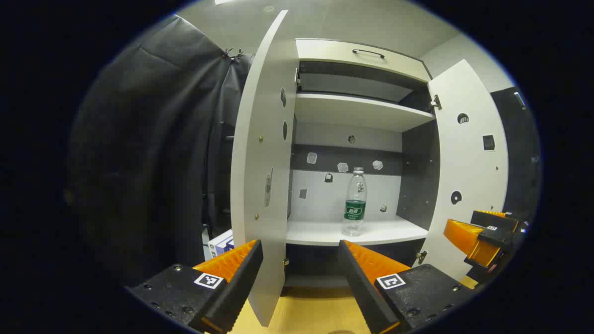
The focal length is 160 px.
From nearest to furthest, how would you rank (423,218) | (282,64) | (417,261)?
(282,64)
(417,261)
(423,218)

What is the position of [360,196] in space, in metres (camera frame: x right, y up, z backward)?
(0.179, -0.094, -0.419)

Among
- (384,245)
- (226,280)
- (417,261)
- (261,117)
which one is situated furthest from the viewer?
(384,245)

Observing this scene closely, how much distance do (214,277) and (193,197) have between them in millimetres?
672

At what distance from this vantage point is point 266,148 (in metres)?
0.189

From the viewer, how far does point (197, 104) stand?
1.865 feet

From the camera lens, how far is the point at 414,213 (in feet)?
1.563

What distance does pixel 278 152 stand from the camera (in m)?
0.260

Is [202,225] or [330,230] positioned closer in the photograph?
[330,230]

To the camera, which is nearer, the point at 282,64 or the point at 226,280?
the point at 226,280

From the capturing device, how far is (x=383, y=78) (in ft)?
1.444

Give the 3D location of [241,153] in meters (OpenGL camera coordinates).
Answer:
(-0.048, 0.014, -0.133)

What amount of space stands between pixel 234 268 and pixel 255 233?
72 millimetres

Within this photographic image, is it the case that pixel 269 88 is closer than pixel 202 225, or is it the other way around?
pixel 269 88

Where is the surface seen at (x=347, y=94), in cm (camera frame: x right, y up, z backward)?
(23.2, 38.4, -64.4)

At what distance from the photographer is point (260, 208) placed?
0.178 m

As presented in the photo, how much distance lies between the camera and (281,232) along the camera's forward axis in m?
0.311

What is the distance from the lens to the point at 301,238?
39.3 cm

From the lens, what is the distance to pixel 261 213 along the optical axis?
0.179 m

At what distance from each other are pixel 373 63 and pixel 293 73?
0.997 feet

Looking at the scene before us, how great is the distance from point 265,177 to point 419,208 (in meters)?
0.578

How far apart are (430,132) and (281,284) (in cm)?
73.6

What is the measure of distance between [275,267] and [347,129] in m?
0.638
